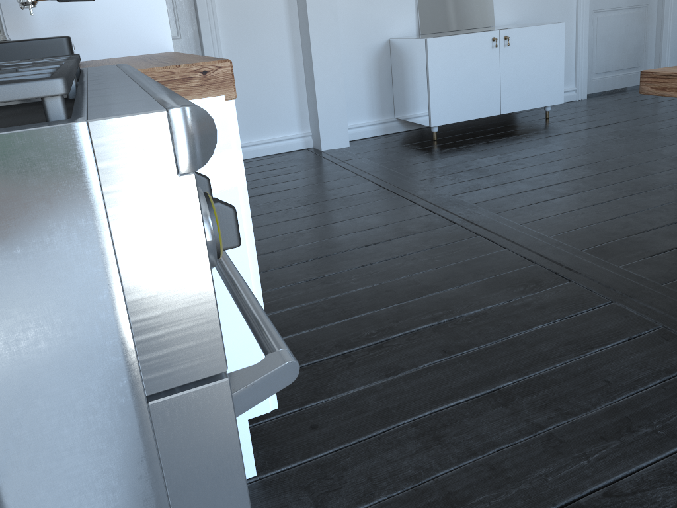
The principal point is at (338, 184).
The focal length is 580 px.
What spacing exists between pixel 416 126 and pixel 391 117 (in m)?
0.23

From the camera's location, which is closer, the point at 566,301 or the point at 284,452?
the point at 284,452

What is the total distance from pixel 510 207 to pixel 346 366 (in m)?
1.42

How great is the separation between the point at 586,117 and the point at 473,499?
3947 mm

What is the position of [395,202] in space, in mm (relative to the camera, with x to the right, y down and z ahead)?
(289, 89, 2973)

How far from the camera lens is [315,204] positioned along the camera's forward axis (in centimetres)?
306

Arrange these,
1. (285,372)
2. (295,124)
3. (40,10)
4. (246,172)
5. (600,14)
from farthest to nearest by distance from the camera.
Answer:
(600,14), (295,124), (246,172), (40,10), (285,372)

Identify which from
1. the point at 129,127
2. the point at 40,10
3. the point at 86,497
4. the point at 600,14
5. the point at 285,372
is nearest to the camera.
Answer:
the point at 129,127

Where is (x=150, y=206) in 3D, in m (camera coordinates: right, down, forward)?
(-0.11, 0.01, 0.35)

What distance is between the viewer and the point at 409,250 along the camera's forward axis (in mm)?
2359

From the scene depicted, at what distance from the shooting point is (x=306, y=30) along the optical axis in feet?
13.3

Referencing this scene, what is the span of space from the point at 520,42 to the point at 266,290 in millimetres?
3033

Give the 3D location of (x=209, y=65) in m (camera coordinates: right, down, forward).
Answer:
(-0.23, -0.21, 1.03)

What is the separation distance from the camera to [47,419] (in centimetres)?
35

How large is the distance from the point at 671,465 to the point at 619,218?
1462 millimetres

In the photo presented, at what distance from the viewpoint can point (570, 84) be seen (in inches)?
207

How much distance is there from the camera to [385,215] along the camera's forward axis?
2.78 m

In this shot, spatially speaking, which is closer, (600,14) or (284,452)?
(284,452)

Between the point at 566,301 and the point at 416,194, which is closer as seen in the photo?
the point at 566,301

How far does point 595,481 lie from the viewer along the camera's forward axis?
3.81 feet

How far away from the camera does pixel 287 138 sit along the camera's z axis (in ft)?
14.1

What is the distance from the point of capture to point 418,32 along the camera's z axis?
4548mm

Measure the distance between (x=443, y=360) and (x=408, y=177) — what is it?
1.85 metres
